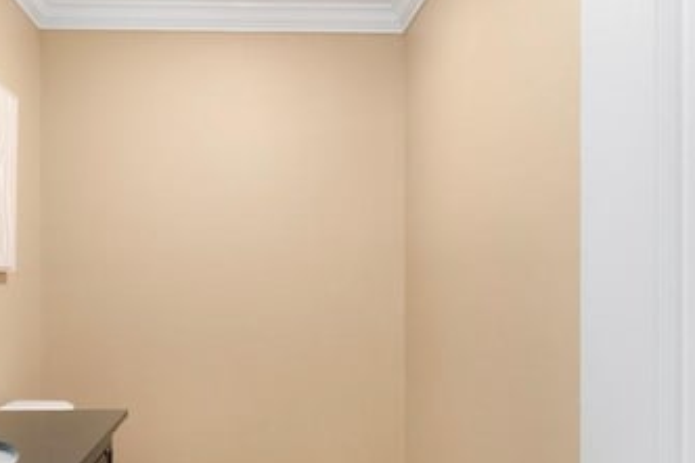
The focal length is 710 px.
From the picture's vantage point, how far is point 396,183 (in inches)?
122

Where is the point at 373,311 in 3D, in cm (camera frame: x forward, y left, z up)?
(303, -10, -34)

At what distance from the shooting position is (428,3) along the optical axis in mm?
2776

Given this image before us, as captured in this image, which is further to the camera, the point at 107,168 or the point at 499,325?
the point at 107,168

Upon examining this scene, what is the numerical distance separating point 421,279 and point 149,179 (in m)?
1.19

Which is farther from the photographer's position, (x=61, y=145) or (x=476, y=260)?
(x=61, y=145)

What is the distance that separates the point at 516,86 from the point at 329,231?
1.29 meters

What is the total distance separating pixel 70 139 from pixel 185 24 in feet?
2.23

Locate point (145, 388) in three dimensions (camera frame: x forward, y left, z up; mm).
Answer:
(2849, 850, -659)

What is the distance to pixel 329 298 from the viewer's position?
9.83 feet

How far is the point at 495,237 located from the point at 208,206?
53.5 inches

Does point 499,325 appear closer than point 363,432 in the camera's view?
Yes

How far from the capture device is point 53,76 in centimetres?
290

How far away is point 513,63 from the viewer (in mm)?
1909

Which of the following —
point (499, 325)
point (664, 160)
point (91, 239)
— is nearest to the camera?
point (664, 160)

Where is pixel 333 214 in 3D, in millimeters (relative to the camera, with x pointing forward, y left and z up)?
(3033, 67, 66)

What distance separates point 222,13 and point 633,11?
7.95ft

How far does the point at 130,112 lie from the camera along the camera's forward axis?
9.61 ft

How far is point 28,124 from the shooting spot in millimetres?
2723

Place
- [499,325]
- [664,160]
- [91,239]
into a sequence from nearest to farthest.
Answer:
[664,160], [499,325], [91,239]

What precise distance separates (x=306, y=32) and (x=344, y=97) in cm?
31

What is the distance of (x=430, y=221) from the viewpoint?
8.84ft

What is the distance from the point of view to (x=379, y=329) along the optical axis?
302 centimetres
